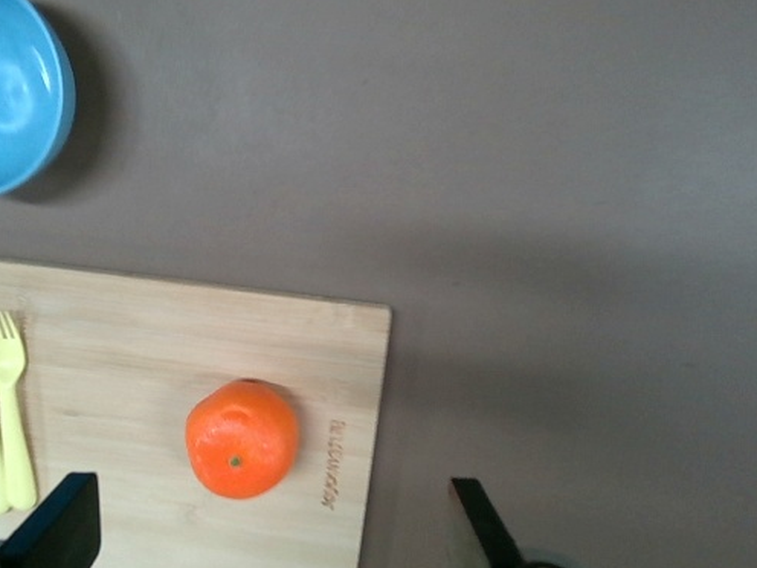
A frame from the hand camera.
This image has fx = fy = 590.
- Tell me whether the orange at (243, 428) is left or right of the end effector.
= left
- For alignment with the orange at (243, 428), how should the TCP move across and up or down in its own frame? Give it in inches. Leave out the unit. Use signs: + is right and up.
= -1.3, -1.8
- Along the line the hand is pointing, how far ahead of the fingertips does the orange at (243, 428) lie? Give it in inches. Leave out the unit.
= 8.0
